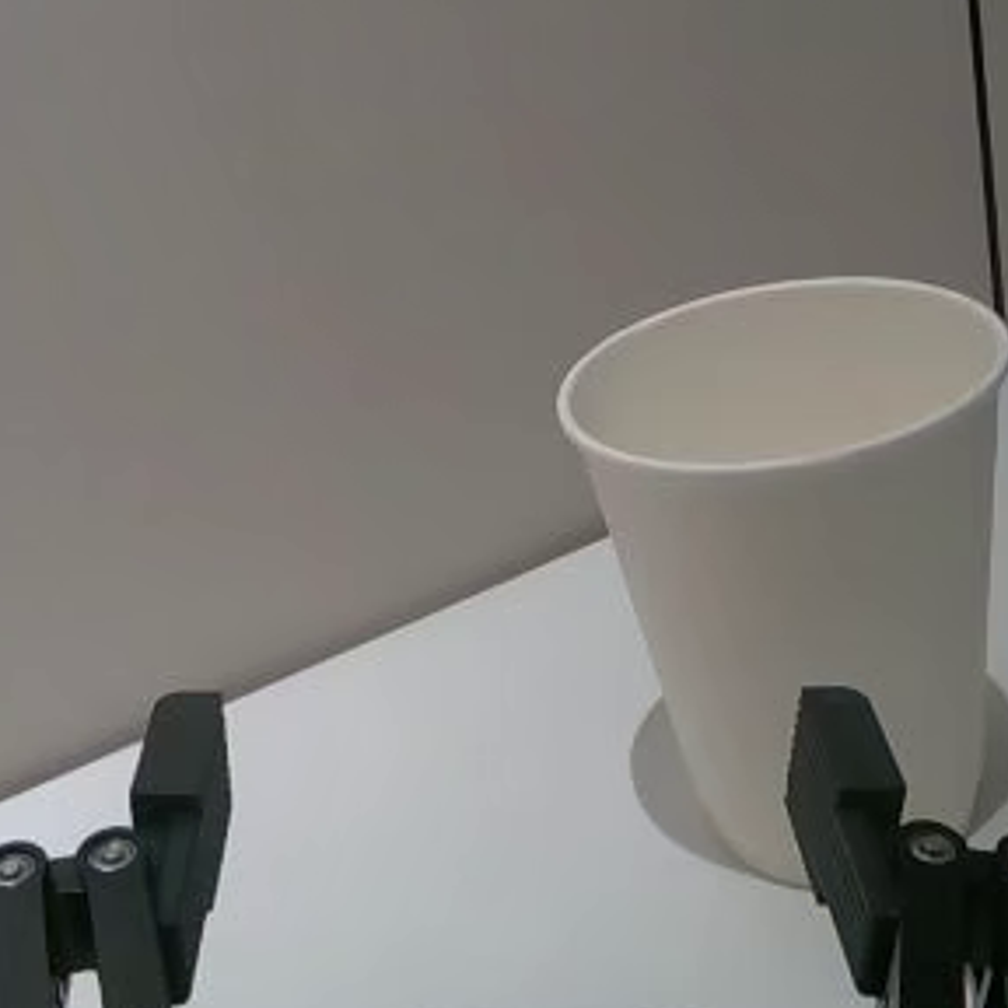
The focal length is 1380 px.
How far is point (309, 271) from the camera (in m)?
0.394
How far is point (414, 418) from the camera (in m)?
0.422
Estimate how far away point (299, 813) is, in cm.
36.6
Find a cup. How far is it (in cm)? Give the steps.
Location: (799, 516)
Endpoints: (640, 633), (992, 504)
Size in pixels = √((992 - 640)² + (633 - 504)²) = 375 px
Real size ≈ 7.3 cm
Distance = focal length × real size / size in pixels = 1380 × 7.3 / 375 = 26.9 cm
